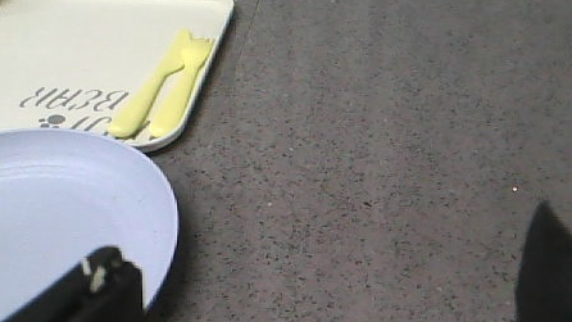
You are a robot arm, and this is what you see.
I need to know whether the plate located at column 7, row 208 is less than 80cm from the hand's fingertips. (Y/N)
Y
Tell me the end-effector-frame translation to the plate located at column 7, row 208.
left by 21.0cm, down by 13.8cm, forward by 27.7cm
